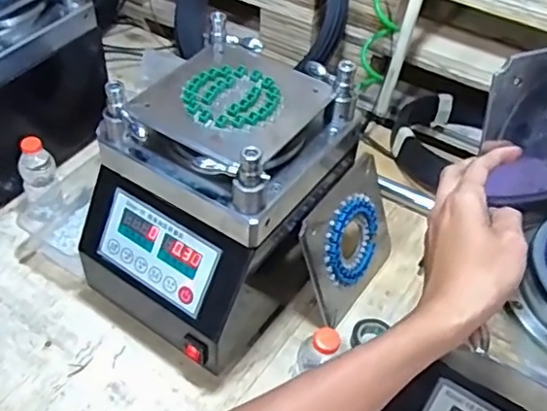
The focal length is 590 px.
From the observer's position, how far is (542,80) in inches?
19.21

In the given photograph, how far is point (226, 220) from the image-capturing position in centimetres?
59.3

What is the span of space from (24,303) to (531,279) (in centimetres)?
61.2

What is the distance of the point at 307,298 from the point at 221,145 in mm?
290

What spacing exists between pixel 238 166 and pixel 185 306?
7.15 inches

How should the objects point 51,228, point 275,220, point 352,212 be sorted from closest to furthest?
point 275,220 < point 352,212 < point 51,228

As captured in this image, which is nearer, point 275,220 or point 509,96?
point 509,96

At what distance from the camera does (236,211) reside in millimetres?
585

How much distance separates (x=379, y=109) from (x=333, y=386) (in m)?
0.757

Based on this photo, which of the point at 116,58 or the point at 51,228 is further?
the point at 116,58

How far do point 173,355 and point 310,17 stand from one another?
0.730 meters

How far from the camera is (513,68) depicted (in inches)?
18.66

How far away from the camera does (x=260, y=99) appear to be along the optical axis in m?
0.644

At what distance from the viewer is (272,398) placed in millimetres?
366

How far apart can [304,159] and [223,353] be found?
257 mm

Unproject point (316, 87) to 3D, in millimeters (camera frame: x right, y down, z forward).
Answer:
(44, -128, 666)

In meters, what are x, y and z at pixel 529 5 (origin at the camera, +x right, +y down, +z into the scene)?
(0.372, -0.292, 0.933)

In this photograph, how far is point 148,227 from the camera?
0.657 meters

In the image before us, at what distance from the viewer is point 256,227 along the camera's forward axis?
581mm

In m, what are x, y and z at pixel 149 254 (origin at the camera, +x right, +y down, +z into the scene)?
(-0.143, 0.056, 0.658)

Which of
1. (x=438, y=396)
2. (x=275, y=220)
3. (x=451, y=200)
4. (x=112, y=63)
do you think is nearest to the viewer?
(x=451, y=200)

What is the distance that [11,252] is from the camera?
0.826 m
